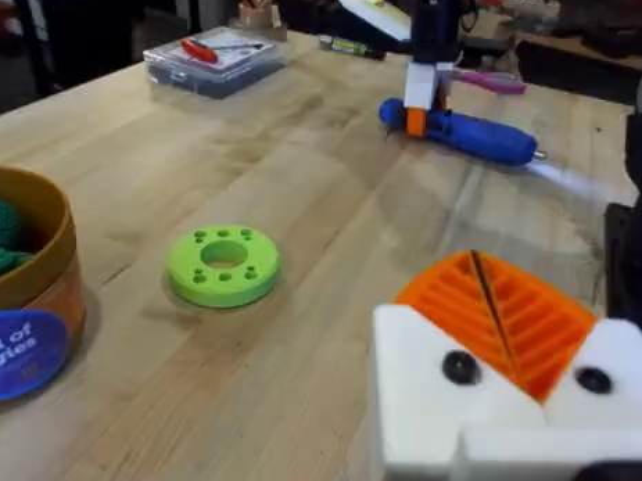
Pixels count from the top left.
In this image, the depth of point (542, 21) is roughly 187.7cm.
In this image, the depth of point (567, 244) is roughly 49.2cm.
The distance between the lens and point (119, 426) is 30.8cm.
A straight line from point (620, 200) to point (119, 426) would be 56.3cm long.
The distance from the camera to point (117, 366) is 34.3cm.
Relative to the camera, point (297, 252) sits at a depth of 45.4cm.
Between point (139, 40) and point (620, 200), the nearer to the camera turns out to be point (620, 200).
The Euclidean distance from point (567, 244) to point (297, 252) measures 27.0cm.
